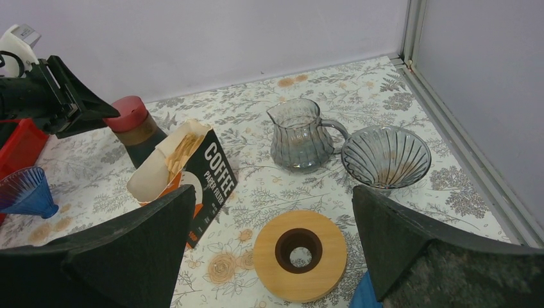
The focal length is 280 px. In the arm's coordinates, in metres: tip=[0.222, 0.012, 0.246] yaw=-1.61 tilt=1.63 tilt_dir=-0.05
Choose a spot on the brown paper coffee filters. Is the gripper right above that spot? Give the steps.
Brown paper coffee filters: pixel (176, 154)
Spot straight below the gripper: below the picture
Error right in the picture ≈ -0.170 m
Error up in the picture ≈ 0.185 m
Picture right, in the arm's axes = (cos(yaw), sin(yaw)) = (cos(-1.61), sin(-1.61)) = (-0.039, -0.999)
Picture up, in the arm's axes = (-sin(yaw), cos(yaw)) = (0.999, -0.039)
Move = error right × picture right + error up × picture up = -0.170 × (-0.039, -0.999) + 0.185 × (0.999, -0.039) = (0.191, 0.163) m
New position = tip + move = (0.222, 0.012) + (0.191, 0.163) = (0.413, 0.175) m
Length of the move = √(0.191² + 0.163²) = 0.251 m
Lined up (within 0.02 m)? 0.251 ≥ 0.02, so no
